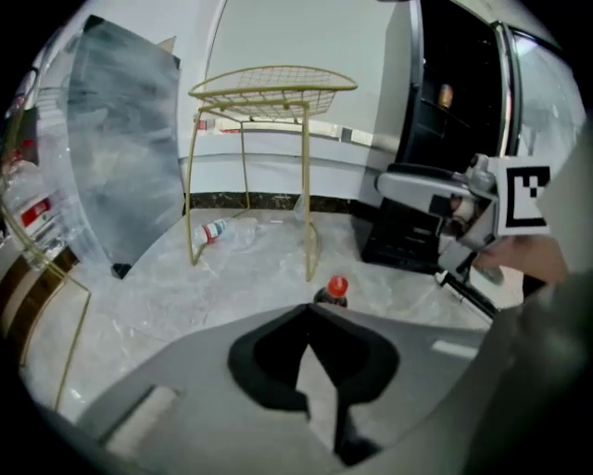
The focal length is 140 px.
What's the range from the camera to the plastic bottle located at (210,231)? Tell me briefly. Roughly 450 millimetres from the viewpoint.
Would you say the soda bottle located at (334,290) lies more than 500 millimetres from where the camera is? No.
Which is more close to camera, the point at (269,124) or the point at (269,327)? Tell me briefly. The point at (269,327) sits closer.
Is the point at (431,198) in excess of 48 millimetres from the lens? Yes.
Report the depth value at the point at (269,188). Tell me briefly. About 705 millimetres.
